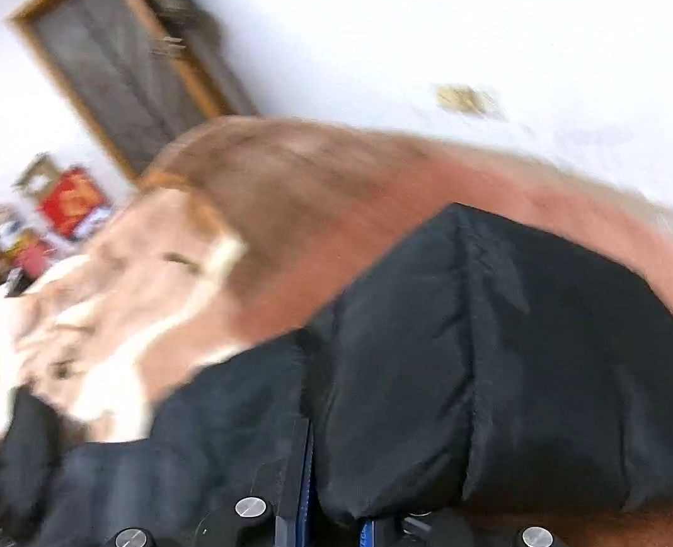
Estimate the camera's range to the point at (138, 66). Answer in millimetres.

roughly 2341 millimetres

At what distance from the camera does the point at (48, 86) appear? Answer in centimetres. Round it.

roughly 187 centimetres

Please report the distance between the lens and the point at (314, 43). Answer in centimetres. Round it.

roughly 144 centimetres

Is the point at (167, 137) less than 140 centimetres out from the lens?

no

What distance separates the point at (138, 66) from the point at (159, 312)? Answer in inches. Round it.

roughly 109 inches

